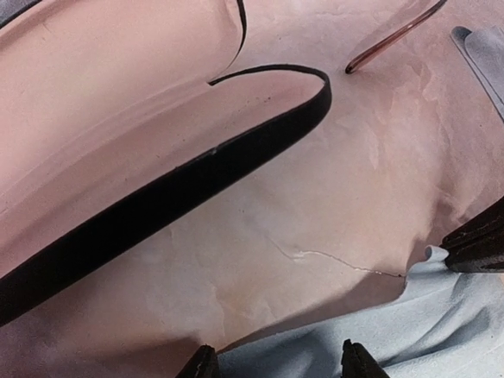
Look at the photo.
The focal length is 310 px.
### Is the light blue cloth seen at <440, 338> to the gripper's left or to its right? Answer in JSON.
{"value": "right"}

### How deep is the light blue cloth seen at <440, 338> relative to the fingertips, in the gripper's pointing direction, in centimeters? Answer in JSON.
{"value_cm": 1.0}

